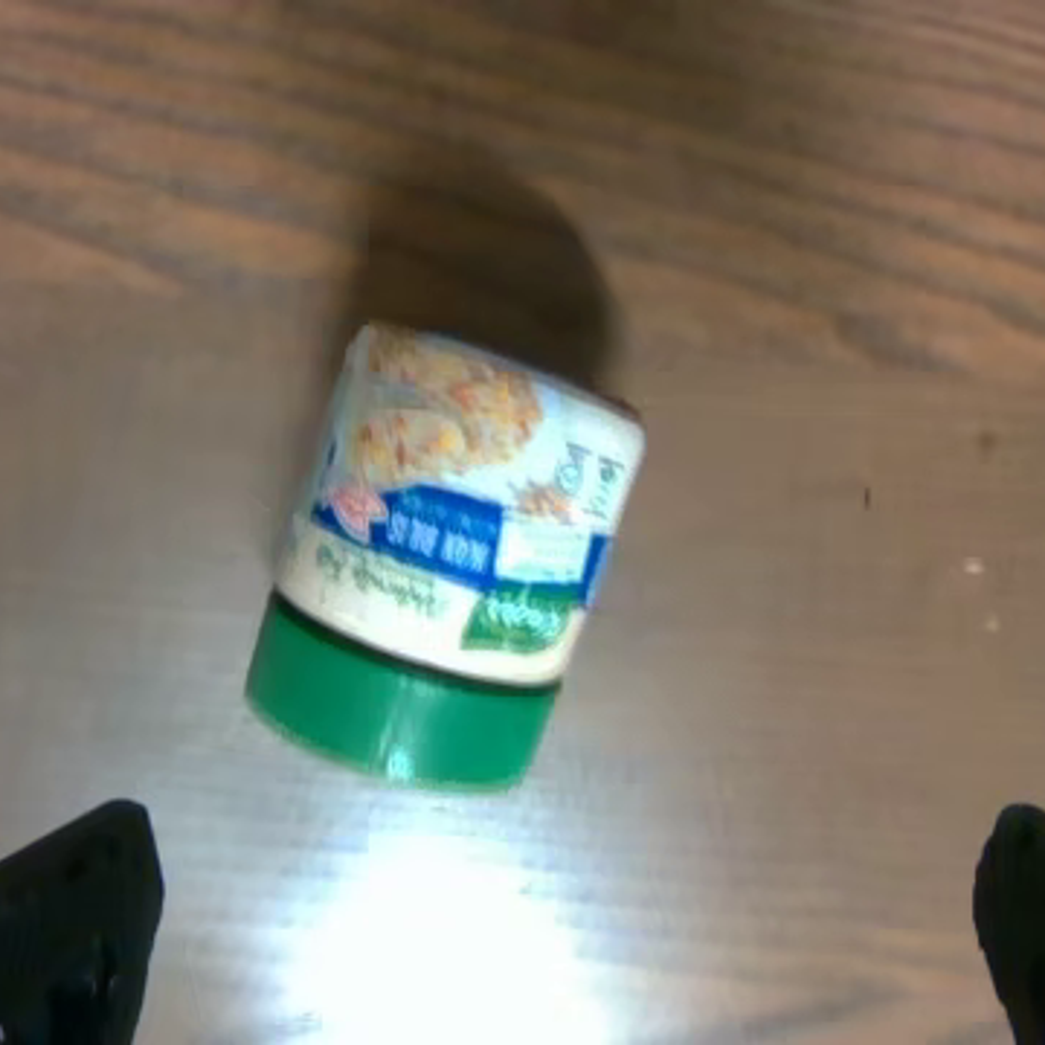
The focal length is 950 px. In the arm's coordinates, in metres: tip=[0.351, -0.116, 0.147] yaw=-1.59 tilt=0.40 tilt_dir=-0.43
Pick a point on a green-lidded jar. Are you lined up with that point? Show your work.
Green-lidded jar: pixel (448, 541)
Where the gripper would land: (481, 660)
Error right in the picture: about -0.006 m
Error up in the picture: about 0.023 m
Picture right, in the arm's axes = (cos(yaw), sin(yaw)) = (cos(-1.59), sin(-1.59)) = (-0.019, -1.000)
Picture up, in the arm's axes = (-sin(yaw), cos(yaw)) = (1.000, -0.019)
Move = error right * picture right + error up * picture up = -0.006 * (-0.019, -1.000) + 0.023 * (1.000, -0.019) = (0.023, 0.006) m
New position = tip + move = (0.351, -0.116) + (0.023, 0.006) = (0.374, -0.110) m
Length of the move = sqrt(0.023^2 + 0.006^2) = 0.024 m
Lined up (within 0.02 m)? 0.024 >= 0.02, so no
